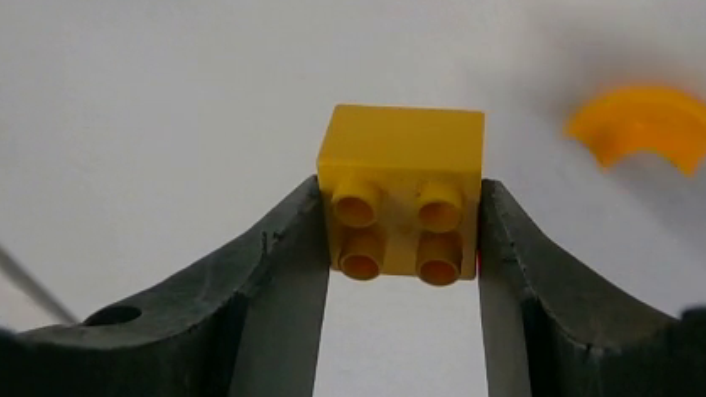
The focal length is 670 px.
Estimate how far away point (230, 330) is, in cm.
7.2
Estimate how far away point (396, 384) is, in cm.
27.7
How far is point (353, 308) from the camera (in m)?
0.264
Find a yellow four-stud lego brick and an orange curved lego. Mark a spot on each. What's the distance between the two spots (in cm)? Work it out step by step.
Yellow four-stud lego brick: pixel (401, 151), depth: about 12.5 cm
Orange curved lego: pixel (651, 125), depth: about 17.4 cm
Offset across the image: about 6.4 cm
Depth offset = 17.4 - 12.5 = 4.9 cm
Total distance = sqrt(offset across the image^2 + depth offset^2) = sqrt(6.4^2 + 4.9^2) = 8.1 cm
